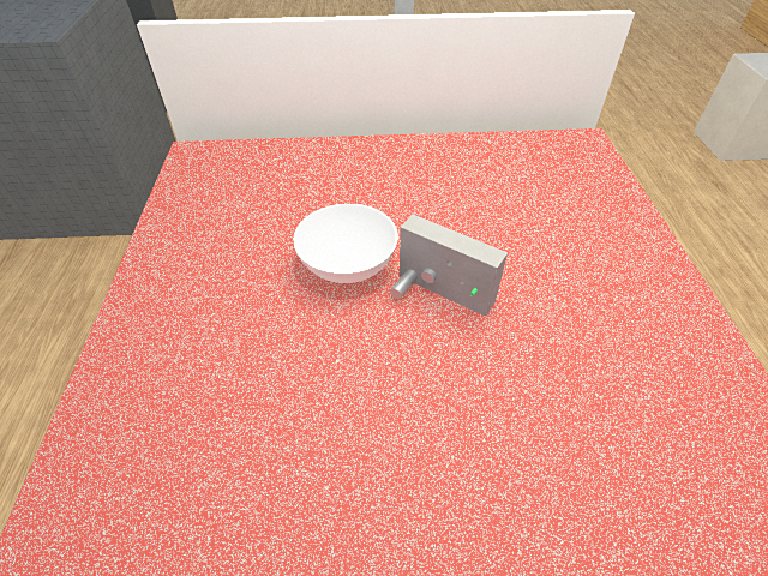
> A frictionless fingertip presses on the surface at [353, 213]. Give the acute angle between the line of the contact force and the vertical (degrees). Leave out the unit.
73
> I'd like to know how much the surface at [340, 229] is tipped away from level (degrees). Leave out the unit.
52
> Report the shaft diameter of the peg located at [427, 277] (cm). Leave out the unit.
2.1
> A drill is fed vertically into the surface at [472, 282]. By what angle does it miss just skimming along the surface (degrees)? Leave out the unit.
0
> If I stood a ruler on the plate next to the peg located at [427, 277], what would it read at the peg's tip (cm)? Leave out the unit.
0.9
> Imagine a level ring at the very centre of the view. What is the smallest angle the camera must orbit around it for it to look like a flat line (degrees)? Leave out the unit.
48
